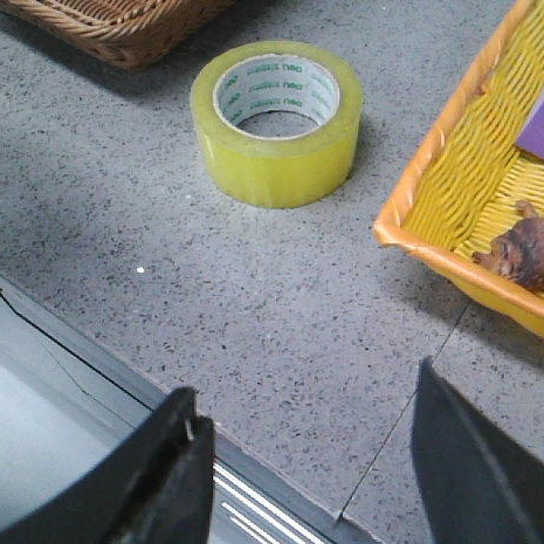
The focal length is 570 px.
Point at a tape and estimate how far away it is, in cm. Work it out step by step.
Position in the image: (263, 76)
Edge pixels: (276, 41), (276, 207)
Size in pixels = 207 - 41 = 166 px
Actual size ~ 11.8 cm
Depth = focal length * actual size / size in pixels = 570 * 11.8 / 166 = 40.5 cm
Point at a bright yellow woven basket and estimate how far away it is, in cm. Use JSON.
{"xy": [454, 198], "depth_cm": 33.8}
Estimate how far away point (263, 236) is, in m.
0.37
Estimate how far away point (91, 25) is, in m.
0.39
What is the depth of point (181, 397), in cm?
10.5
